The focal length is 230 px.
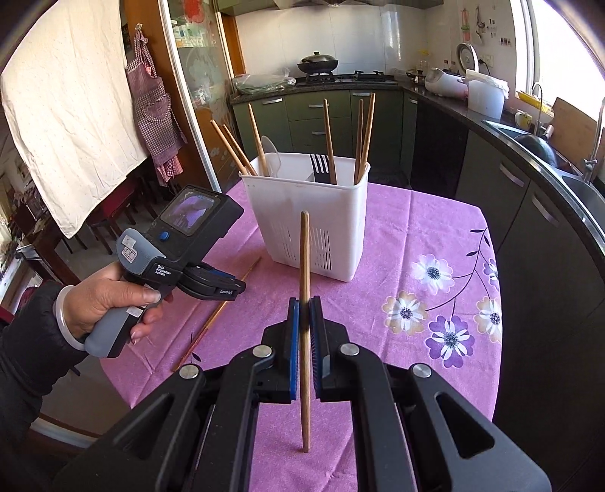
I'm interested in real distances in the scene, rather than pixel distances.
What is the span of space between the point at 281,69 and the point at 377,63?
2.901 ft

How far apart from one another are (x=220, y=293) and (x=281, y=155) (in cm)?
18.4

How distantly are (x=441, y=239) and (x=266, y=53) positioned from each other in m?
2.17

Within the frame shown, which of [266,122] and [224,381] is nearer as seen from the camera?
[224,381]

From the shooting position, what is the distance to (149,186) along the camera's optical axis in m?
1.84

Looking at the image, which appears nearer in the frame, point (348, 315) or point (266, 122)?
point (348, 315)

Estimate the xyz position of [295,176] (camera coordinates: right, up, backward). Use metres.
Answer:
(-0.007, 0.094, -0.288)

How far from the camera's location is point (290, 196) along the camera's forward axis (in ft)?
0.80

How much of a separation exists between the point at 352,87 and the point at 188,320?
1689 millimetres

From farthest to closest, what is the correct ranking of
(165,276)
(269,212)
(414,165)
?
1. (414,165)
2. (269,212)
3. (165,276)

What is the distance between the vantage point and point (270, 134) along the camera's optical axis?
5.419 feet

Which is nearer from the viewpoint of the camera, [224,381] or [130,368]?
[224,381]

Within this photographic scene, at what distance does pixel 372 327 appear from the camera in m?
0.27

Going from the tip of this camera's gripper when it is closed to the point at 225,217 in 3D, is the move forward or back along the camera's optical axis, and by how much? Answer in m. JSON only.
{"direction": "forward", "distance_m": 0.089}

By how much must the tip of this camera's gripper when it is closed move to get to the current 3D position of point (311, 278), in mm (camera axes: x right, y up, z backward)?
(15, -5, -206)

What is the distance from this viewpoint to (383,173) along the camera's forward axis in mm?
1817

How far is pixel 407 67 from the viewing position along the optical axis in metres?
1.47

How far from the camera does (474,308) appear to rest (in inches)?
9.97

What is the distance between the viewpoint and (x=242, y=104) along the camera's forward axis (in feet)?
4.78

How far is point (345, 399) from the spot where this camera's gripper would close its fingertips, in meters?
0.07

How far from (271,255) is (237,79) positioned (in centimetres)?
176.4

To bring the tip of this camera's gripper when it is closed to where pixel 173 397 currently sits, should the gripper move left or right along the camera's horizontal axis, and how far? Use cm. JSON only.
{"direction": "left", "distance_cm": 4.1}

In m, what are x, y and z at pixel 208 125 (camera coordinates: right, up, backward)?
(-0.577, 0.776, -1.232)

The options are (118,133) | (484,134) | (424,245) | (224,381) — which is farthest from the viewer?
(118,133)

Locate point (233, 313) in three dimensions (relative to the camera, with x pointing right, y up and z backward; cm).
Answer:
(-9.4, -9.0, -31.1)

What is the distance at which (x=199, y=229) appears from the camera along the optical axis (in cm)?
19.9

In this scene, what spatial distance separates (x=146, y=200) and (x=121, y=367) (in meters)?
1.95
